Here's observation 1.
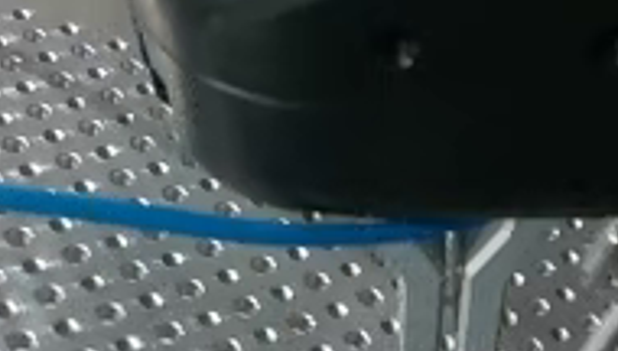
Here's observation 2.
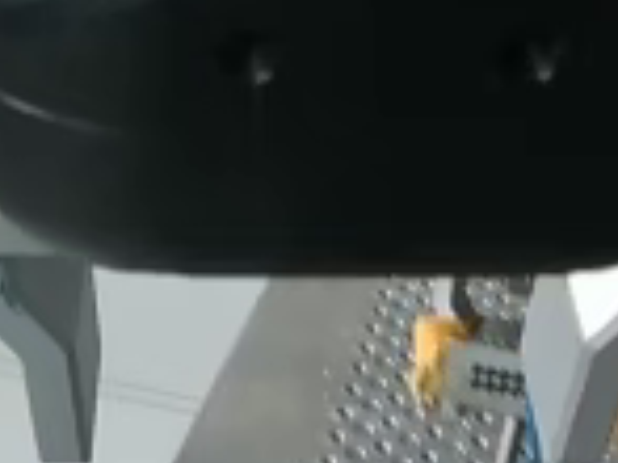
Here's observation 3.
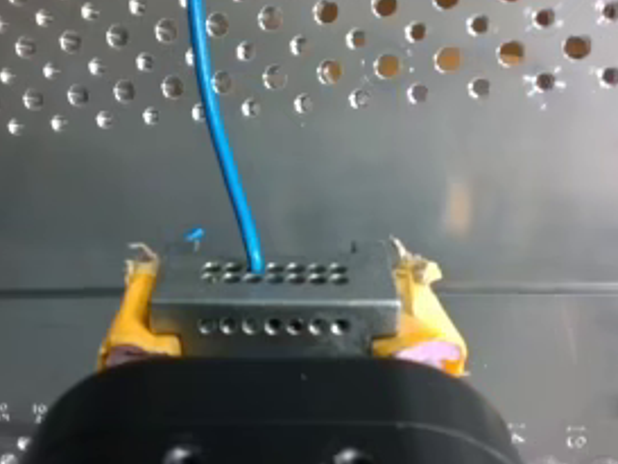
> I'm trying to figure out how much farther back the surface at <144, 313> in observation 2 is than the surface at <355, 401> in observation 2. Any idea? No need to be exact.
about 45 inches
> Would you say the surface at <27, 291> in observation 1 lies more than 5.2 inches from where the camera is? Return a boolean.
true
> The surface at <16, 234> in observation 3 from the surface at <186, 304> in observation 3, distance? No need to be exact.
about 8 inches
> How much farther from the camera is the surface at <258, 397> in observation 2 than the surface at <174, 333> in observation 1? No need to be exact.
10 inches
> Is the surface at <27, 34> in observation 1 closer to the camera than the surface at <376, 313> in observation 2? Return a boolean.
true
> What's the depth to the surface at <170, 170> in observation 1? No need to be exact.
about 15 inches
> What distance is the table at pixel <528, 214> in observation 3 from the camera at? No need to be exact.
about 9 inches
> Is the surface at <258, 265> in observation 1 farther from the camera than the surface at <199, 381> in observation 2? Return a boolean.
false
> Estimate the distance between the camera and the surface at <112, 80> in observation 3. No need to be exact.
about 10 inches
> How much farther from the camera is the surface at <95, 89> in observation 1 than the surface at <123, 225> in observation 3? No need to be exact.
5 inches
